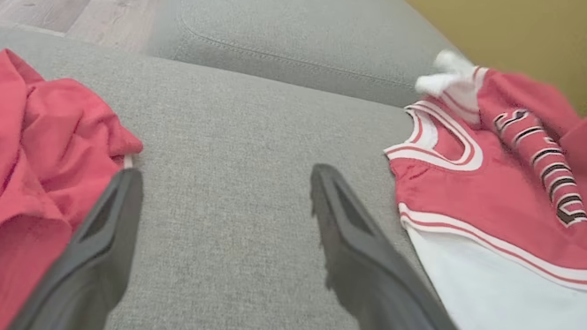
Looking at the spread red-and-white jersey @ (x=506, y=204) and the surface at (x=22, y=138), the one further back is the spread red-and-white jersey @ (x=506, y=204).
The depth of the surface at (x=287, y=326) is 21 cm.
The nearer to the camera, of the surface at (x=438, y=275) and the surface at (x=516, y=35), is the surface at (x=438, y=275).
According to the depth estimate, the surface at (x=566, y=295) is 28 cm from the camera.
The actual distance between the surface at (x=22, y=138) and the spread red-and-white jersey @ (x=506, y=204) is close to 31 cm.
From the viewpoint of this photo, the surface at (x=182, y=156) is 27 cm away.
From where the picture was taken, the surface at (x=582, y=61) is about 67 cm away.
